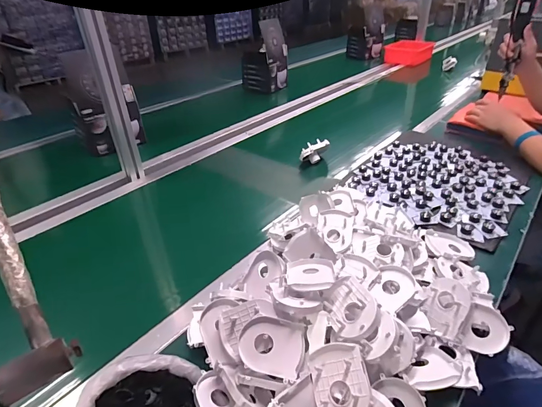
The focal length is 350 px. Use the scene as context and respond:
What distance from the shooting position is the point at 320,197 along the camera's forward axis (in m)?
0.69

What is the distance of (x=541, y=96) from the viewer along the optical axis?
1.08m

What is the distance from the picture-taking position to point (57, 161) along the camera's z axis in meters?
1.69

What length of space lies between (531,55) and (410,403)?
3.457 feet

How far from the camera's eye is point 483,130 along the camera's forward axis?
1.04 m

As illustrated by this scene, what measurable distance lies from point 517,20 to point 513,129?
0.30 m

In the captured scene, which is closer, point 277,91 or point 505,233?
point 505,233

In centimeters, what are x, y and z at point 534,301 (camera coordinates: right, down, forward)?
(90.8, 33.7, 120.2)

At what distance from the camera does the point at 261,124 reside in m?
1.21

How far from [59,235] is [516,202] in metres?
1.00

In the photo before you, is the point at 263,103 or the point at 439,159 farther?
the point at 263,103

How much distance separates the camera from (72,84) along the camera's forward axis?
929mm

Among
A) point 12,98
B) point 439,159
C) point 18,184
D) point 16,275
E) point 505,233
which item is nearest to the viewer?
point 16,275

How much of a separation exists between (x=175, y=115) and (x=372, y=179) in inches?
37.64

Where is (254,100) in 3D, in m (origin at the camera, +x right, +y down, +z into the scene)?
(-0.073, -0.453, 1.537)

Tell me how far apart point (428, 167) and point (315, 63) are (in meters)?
1.41

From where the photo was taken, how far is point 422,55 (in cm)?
173.0

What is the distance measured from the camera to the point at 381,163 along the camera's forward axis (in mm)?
916

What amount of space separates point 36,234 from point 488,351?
2.761 ft

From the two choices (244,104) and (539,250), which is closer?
(539,250)

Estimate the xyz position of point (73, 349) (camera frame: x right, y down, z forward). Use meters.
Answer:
(-0.147, 0.108, 0.260)

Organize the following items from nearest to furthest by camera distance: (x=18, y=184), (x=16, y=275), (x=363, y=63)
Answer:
(x=16, y=275), (x=18, y=184), (x=363, y=63)

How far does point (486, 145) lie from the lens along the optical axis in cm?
102.3
